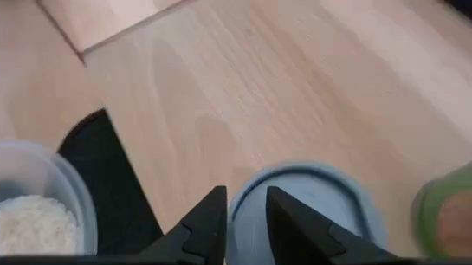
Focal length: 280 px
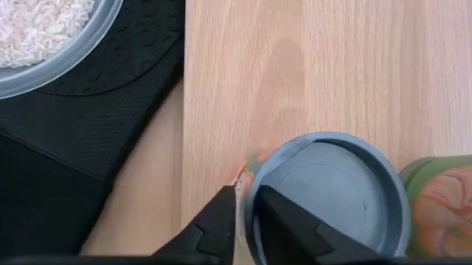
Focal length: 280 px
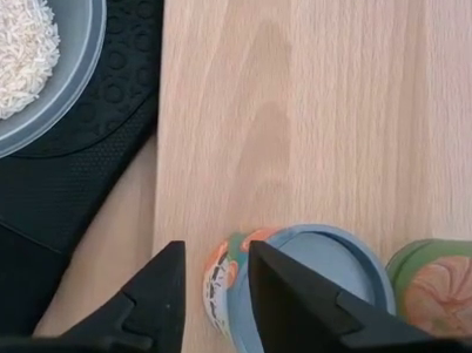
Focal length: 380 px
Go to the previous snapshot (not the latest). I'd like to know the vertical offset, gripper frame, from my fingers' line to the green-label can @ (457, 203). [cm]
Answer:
1.1 cm down.
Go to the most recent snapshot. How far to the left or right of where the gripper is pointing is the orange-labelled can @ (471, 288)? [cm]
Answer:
10.9 cm right.
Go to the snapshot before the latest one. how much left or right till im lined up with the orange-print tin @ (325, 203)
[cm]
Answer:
3.0 cm right.
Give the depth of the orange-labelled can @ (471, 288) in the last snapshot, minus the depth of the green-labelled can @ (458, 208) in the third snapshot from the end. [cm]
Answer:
2.8 cm.
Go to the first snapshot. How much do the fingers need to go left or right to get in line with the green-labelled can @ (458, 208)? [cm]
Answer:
9.8 cm right.
